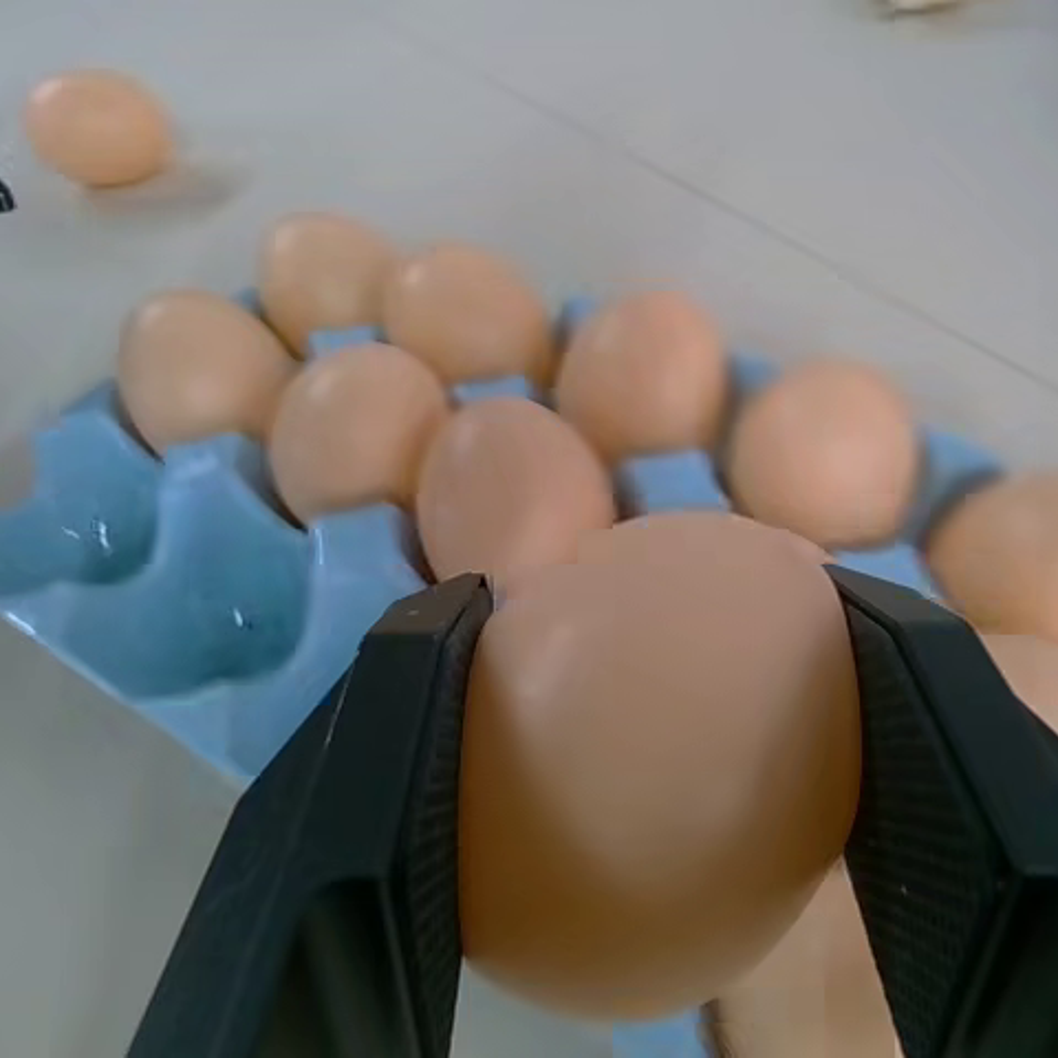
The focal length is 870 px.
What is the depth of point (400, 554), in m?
0.19
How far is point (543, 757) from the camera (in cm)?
7.4
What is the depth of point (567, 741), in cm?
7.4
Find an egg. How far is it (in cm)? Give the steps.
Location: (95, 126)
Opposite edges: (99, 71), (99, 186)
Size in the image = 186 - 71 = 115 px
True size ≈ 4.3 cm
Distance = focal length × true size / size in the image = 870 × 4.3 / 115 = 32.5 cm
